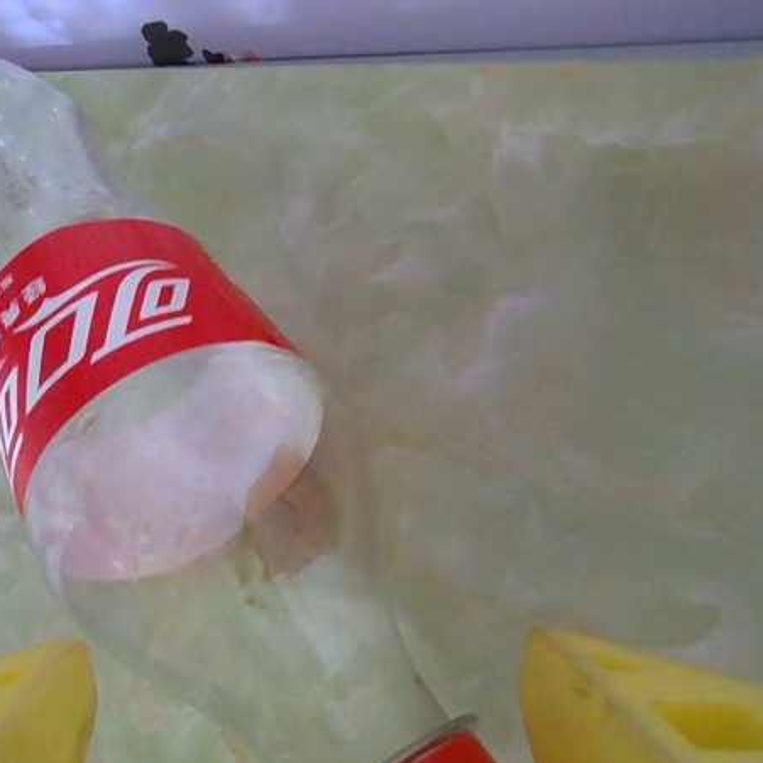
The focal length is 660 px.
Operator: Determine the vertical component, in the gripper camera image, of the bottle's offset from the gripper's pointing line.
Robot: 1 inch up
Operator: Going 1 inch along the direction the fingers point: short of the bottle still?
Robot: No
